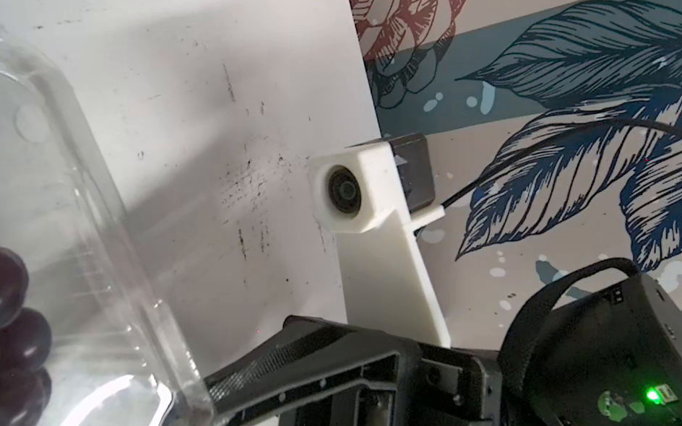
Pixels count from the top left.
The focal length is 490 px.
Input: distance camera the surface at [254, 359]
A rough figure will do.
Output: approx. 18 cm
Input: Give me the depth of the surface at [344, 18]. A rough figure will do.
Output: approx. 44 cm
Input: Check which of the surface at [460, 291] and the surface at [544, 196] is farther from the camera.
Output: the surface at [460, 291]
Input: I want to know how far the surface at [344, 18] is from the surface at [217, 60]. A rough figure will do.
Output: approx. 20 cm
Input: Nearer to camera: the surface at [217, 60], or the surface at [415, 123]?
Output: the surface at [217, 60]
